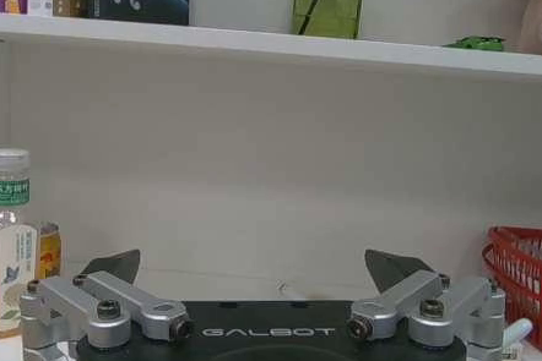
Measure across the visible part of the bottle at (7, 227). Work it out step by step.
Actual size: about 20.2 cm
Opposite edges: (7, 149), (7, 335)
Size in the image = 335 - 149 = 186 px
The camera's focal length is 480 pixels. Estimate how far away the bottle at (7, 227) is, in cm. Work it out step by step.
Distance = focal length * actual size / size in the image = 480 * 20.2 / 186 = 52.1 cm
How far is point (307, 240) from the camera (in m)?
0.724
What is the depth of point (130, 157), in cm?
71.5
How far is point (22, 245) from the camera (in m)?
0.513
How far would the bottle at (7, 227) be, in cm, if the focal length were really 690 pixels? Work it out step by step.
Distance = focal length * actual size / size in the image = 690 * 20.2 / 186 = 74.9 cm
